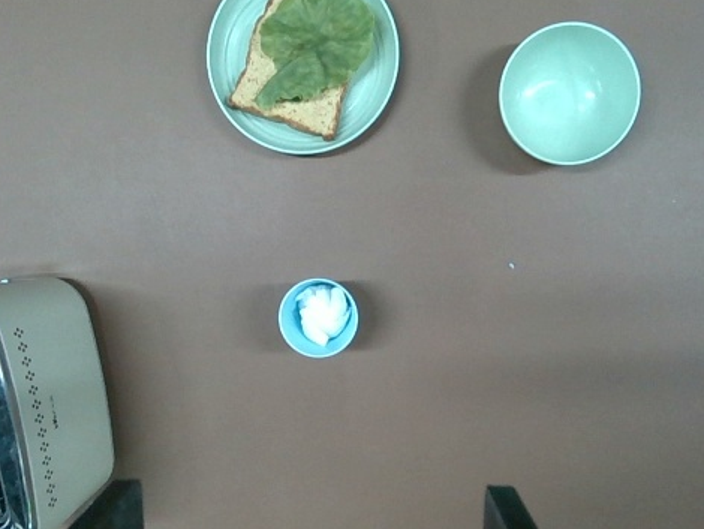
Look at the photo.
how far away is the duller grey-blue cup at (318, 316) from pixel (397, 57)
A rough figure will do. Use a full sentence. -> The 3D distance between pixel (397, 57) and the duller grey-blue cup at (318, 316) comes to 28 centimetres.
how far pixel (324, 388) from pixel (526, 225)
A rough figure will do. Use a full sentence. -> distance from pixel (324, 388) to pixel (526, 225) is roughly 28 centimetres
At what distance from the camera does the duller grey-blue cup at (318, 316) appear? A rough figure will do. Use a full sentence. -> Judging by eye, the duller grey-blue cup at (318, 316) is 62 centimetres from the camera.
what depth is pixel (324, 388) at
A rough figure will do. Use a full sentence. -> Seen from the camera, pixel (324, 388) lies at a depth of 65 centimetres.
